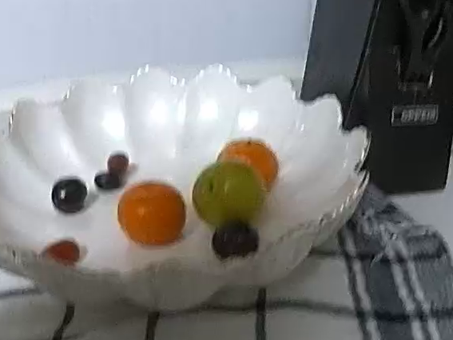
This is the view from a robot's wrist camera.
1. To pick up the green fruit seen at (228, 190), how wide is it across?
4.7 cm
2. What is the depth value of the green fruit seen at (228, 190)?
31.1 cm
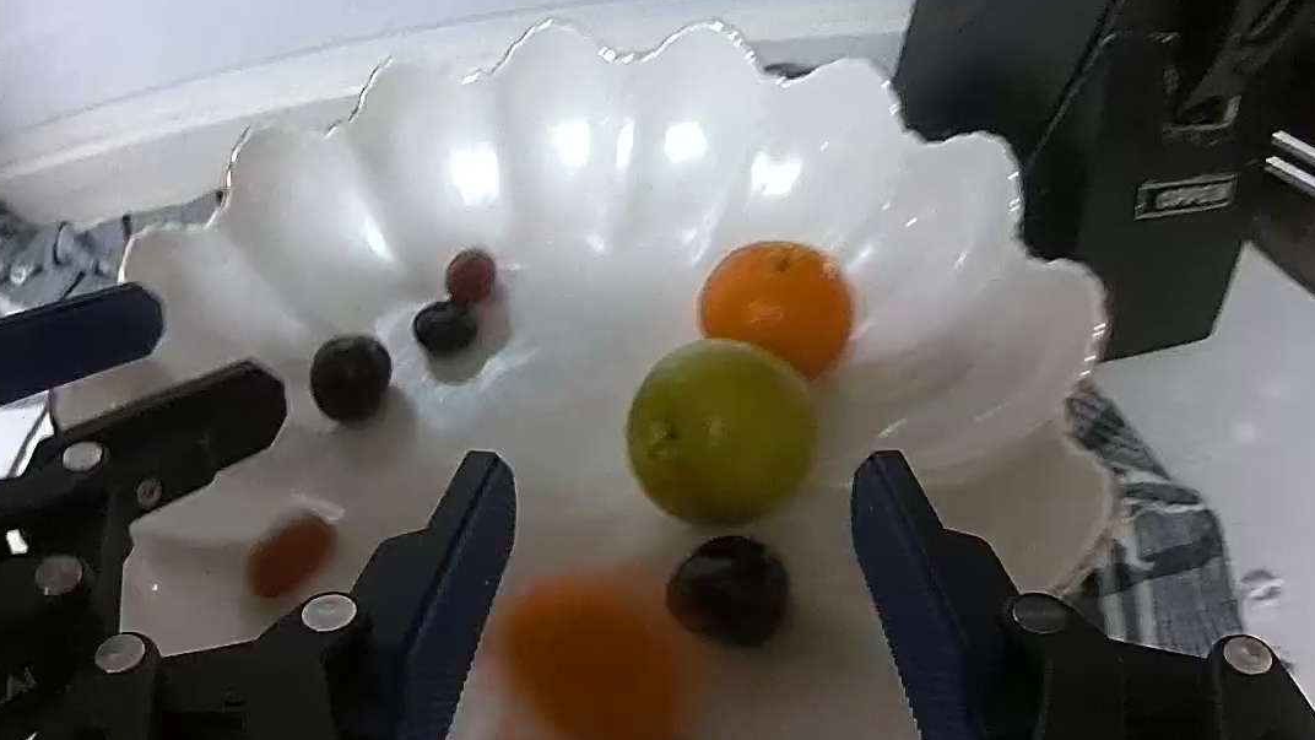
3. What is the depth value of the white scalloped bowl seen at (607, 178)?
29.0 cm
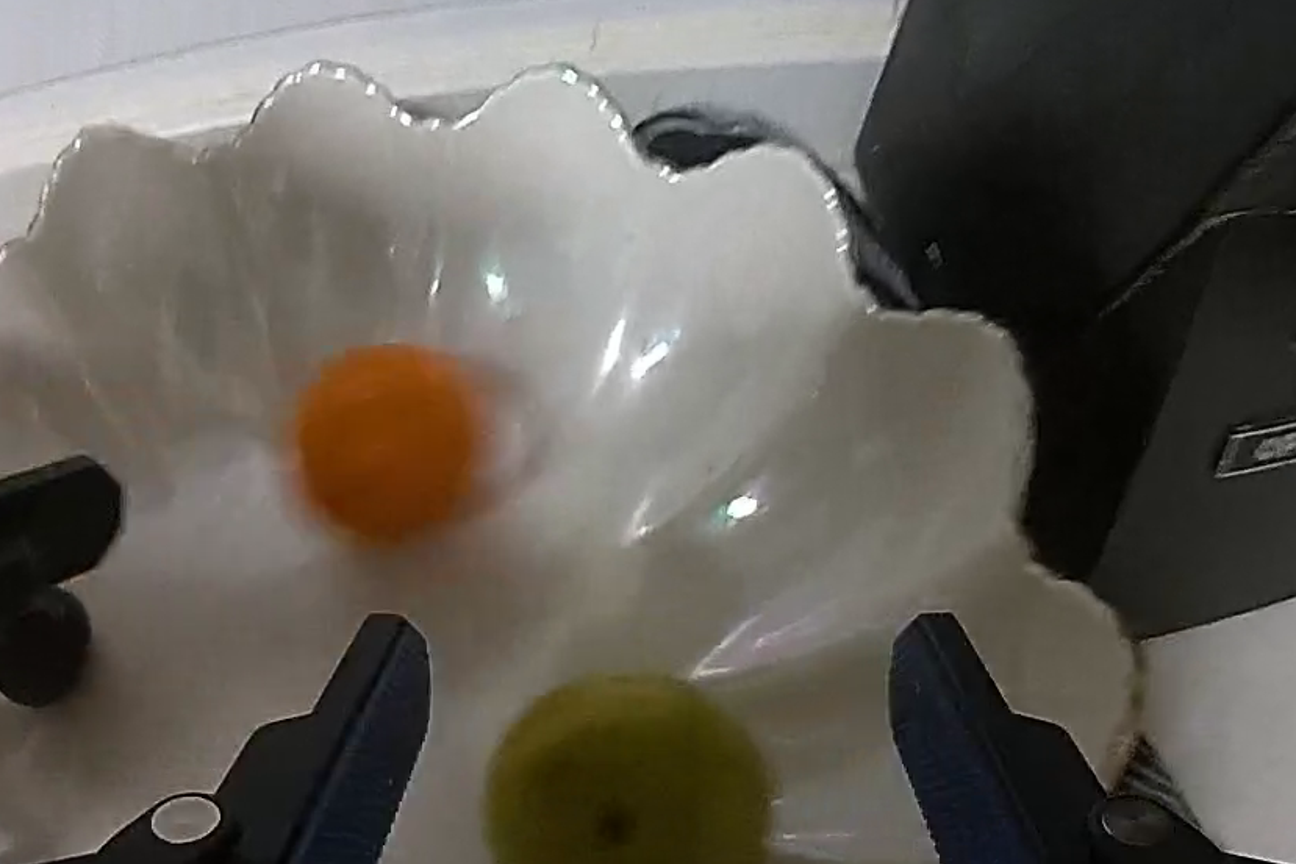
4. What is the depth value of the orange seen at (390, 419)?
20.0 cm
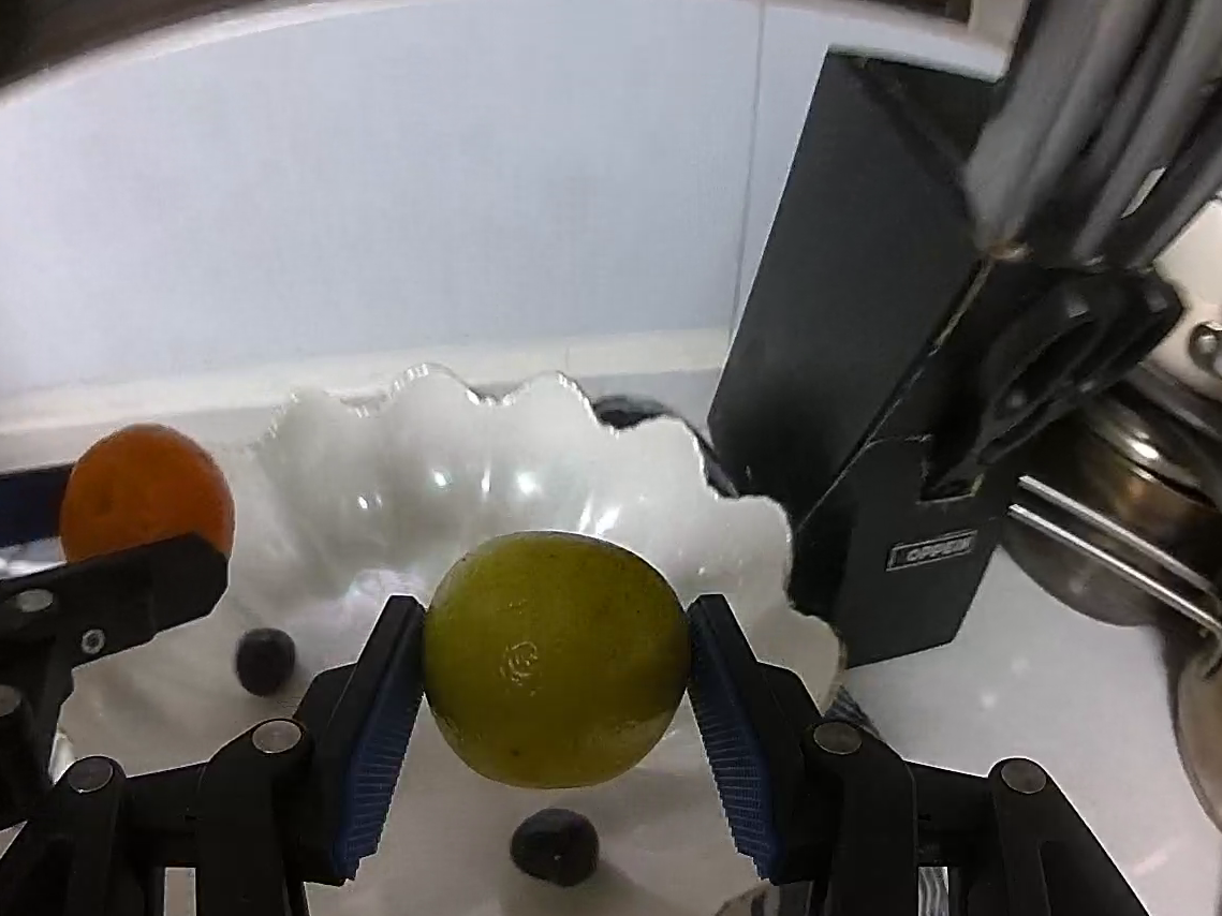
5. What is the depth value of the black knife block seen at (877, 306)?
18.0 cm
